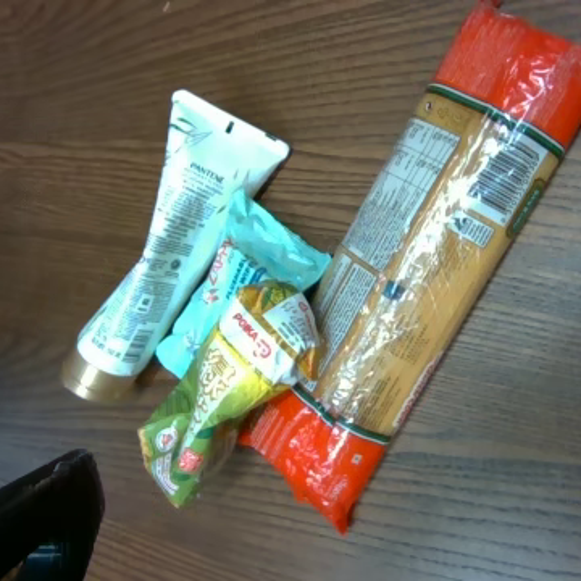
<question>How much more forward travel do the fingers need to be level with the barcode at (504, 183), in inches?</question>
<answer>approximately 7.5 in</answer>
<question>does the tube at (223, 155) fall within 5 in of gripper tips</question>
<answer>no</answer>
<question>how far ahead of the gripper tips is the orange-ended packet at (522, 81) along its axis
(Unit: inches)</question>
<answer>approximately 8.1 in</answer>
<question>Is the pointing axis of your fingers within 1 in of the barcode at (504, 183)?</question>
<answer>no</answer>
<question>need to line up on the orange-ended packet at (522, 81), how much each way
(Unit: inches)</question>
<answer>3.2 in right / 2.3 in up</answer>
